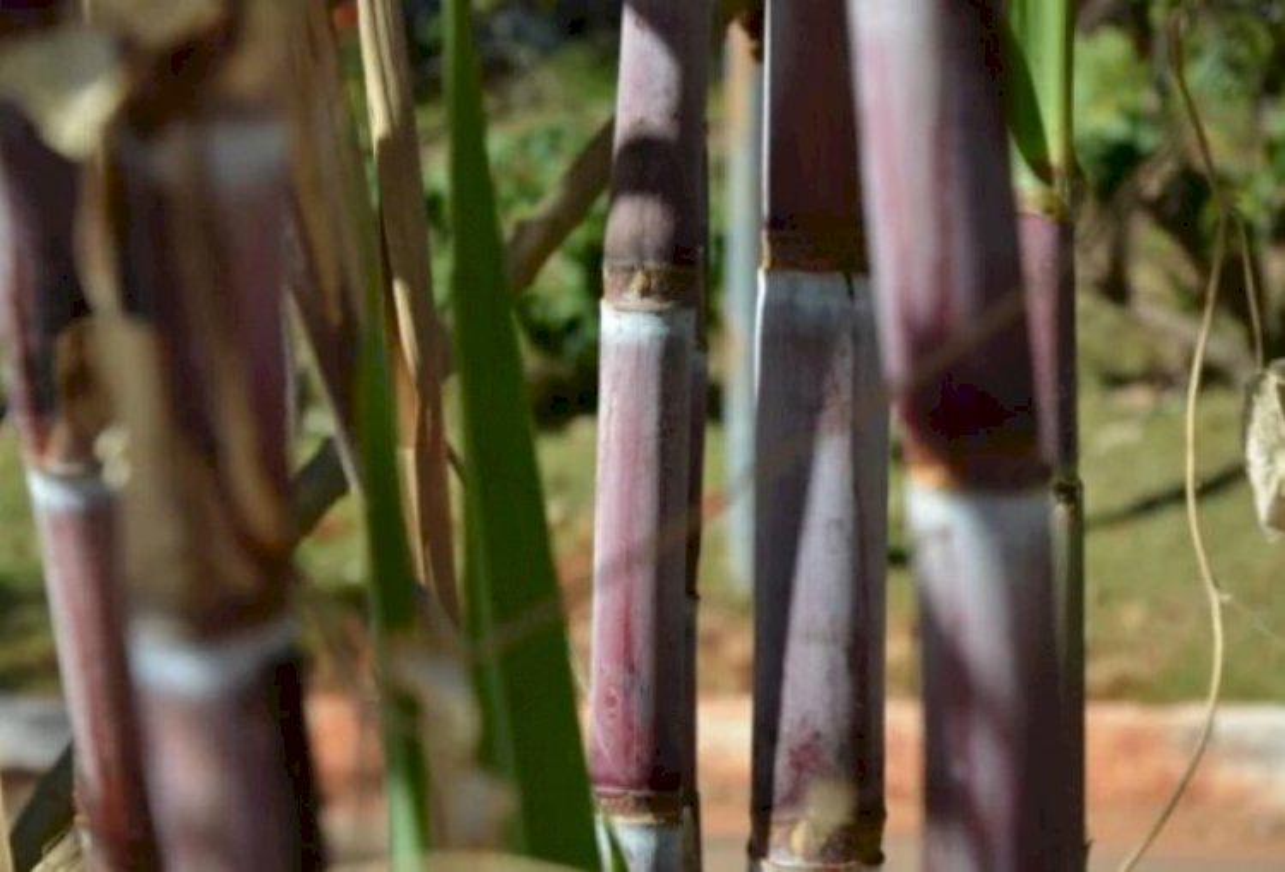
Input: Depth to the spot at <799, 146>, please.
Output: Roughly 102.4 centimeters
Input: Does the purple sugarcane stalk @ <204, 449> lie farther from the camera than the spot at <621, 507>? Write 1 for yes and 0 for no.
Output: 0
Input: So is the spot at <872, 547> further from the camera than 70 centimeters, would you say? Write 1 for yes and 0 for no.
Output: 1
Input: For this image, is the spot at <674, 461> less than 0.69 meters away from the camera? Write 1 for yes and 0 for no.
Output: 0
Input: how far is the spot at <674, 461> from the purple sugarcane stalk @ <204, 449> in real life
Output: Roughly 39.9 centimeters
